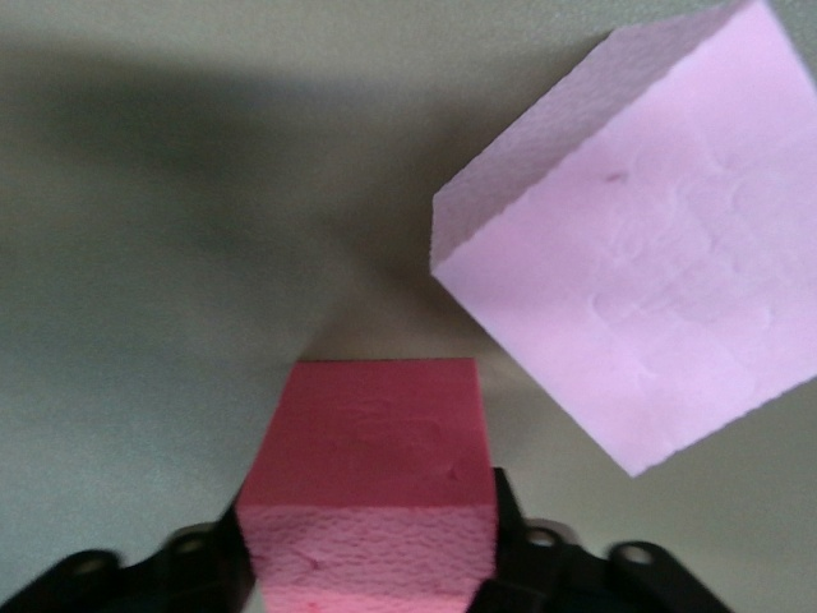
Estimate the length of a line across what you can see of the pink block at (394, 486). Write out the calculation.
Actual size ≈ 5.8 cm
Edges: (242, 490), (492, 485)
Size in the image = sqrt((492 - 242)^2 + (490 - 485)^2) = 250 px
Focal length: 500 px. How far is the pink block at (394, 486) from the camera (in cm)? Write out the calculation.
Distance = focal length * actual size / size in the image = 500 * 5.8 / 250 = 11.6 cm
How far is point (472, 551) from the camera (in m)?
0.11
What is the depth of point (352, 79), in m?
0.12
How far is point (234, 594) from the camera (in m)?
0.11
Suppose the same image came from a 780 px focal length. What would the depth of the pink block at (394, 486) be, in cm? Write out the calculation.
Distance = focal length * actual size / size in the image = 780 * 5.8 / 250 = 18.1 cm
